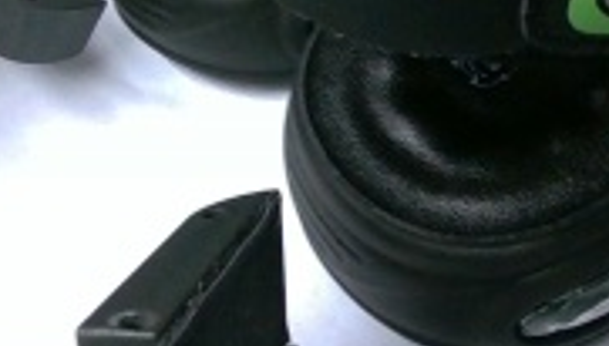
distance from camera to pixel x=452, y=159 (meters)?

0.10 m

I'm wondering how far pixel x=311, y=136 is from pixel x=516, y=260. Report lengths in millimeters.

37 mm

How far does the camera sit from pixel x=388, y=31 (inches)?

3 in

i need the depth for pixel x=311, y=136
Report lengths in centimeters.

11 cm

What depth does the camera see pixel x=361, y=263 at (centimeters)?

11 cm

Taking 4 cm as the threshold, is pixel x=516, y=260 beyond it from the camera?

yes

